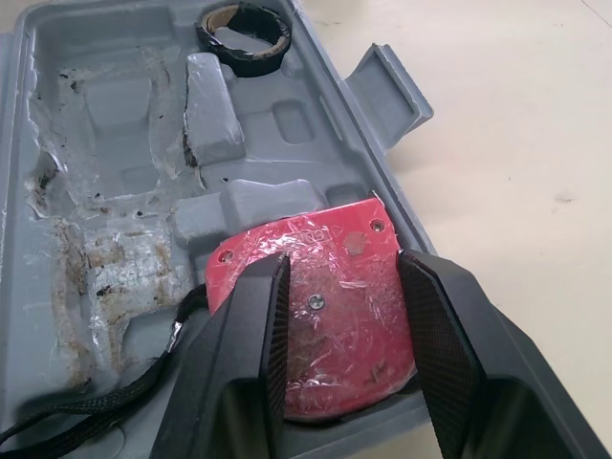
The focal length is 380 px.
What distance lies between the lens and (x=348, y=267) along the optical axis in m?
0.103

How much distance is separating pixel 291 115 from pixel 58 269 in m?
0.099

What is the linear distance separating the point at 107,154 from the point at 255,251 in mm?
79

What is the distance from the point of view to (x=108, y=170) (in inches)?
5.48

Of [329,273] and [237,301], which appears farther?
[329,273]

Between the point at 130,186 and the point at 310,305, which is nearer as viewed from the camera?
the point at 310,305

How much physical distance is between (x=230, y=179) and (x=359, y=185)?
4.6cm

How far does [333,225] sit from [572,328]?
0.283 ft

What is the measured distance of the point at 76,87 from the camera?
0.163 meters

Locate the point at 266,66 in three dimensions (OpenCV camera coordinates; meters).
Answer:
(-0.017, -0.073, 0.166)

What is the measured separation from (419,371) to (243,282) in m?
0.045

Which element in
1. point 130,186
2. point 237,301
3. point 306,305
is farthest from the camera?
point 130,186

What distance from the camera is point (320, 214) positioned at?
4.46 inches

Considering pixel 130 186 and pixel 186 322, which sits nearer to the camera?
pixel 186 322

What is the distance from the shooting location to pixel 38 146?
0.130m

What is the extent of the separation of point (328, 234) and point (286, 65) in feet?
0.320

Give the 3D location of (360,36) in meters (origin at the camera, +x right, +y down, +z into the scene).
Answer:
(0.029, -0.104, 0.200)

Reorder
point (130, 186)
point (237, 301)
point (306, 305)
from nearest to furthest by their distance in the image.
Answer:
point (237, 301) < point (306, 305) < point (130, 186)

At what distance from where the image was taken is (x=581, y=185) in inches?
6.03

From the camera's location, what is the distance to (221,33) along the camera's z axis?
17.9cm

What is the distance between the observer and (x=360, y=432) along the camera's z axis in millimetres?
89

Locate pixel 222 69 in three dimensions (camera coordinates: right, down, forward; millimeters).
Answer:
(-36, -69, 159)

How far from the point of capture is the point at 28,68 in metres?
0.148
